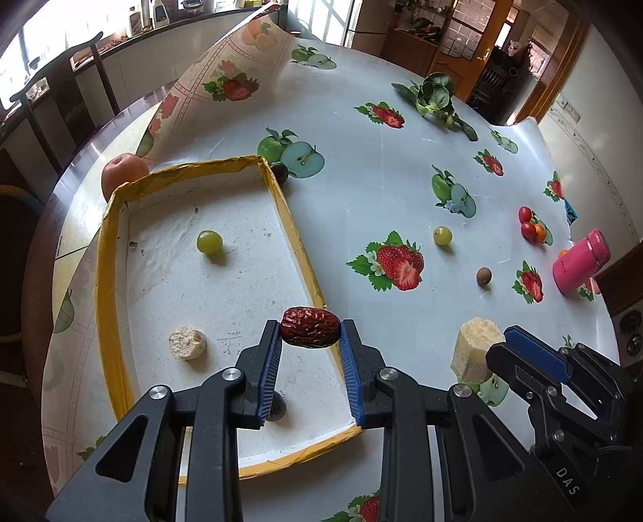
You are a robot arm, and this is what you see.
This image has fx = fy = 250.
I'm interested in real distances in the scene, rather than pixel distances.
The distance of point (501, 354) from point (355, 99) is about 0.413 m.
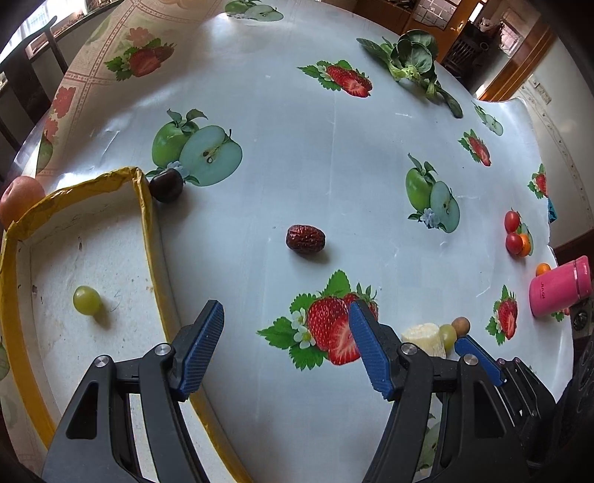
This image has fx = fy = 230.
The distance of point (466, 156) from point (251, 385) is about 0.387 m.
